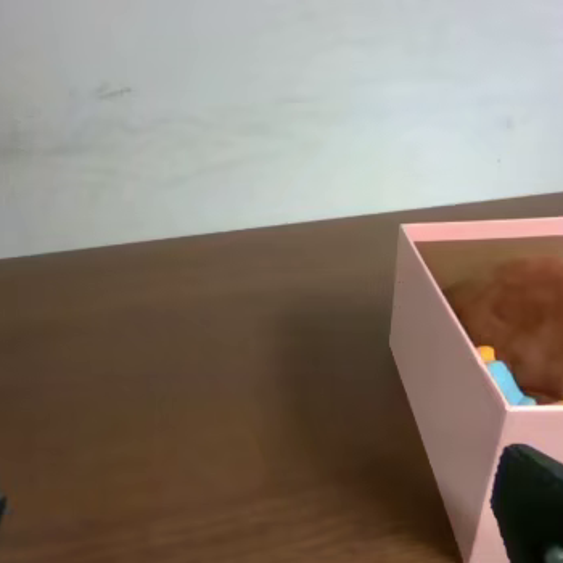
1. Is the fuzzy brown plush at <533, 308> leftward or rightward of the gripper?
right
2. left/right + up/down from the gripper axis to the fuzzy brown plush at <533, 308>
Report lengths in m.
right by 0.174; down by 0.078
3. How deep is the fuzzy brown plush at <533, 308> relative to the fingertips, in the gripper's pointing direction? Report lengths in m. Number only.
0.213
